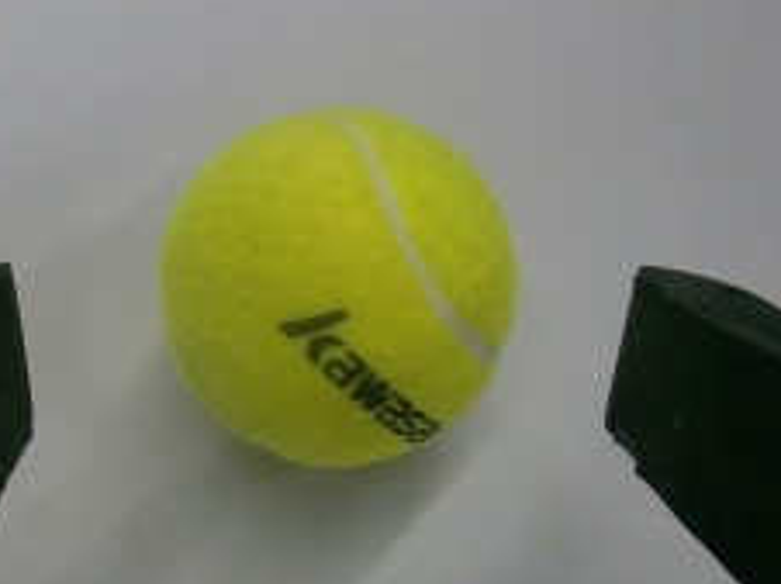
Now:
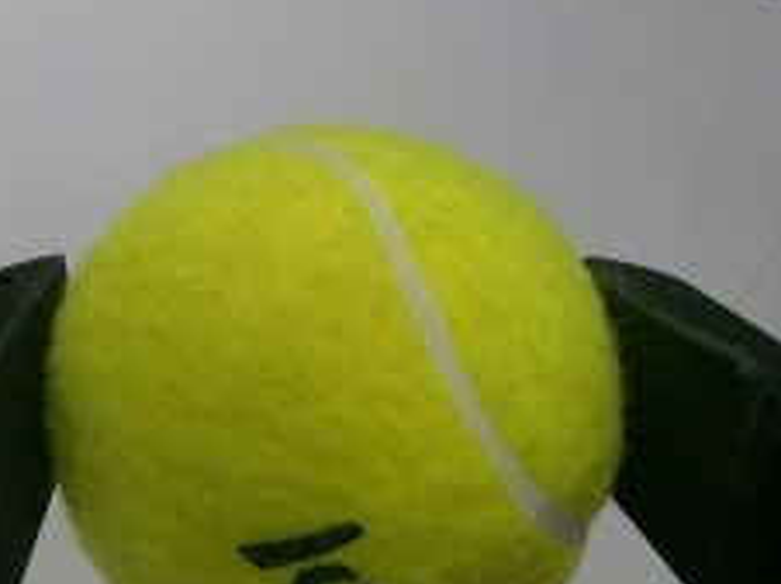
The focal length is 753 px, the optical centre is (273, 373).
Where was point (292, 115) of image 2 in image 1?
[427, 23]
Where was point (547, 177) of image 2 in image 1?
[747, 114]
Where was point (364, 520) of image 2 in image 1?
moved
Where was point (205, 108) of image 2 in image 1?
[320, 10]
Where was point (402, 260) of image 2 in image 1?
moved
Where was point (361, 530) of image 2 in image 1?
moved
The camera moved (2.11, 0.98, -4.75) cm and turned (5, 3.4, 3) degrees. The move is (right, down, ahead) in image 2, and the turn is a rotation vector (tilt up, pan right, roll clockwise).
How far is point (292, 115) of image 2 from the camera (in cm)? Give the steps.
Same point in image 1: (427, 23)
Lens distortion: small
Corrected for the turn = (427, 23) rotated by (-5, -3.4, -3) degrees = (360, 97)
Disparity in x = 360 − 292 = 68 px
Pixels from centre = 360 − 273 = 87 px
Depth = (focal length × move right − pixels from centre × move ahead) ÷ disparity = (753 × 2.11 − 87 × (-4.75)) ÷ 68 = (1588.83 − (-413.25)) ÷ 68 = 2002.08 ÷ 68 = 29.4 cm
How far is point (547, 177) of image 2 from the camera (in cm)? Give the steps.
Same point in image 1: (747, 114)
Lens distortion: small
Corrected for the turn = (747, 114) rotated by (-5, -3.4, -3) degrees = (664, 171)
Disparity in x = 664 − 547 = 117 px
Pixels from centre = 664 − 273 = 391 px
Depth = (focal length × move right − pixels from centre × move ahead) ÷ disparity = (753 × 2.11 − 391 × (-4.75)) ÷ 117 = (1588.83 − (-1857.25)) ÷ 117 = 3446.08 ÷ 117 = 29.5 cm
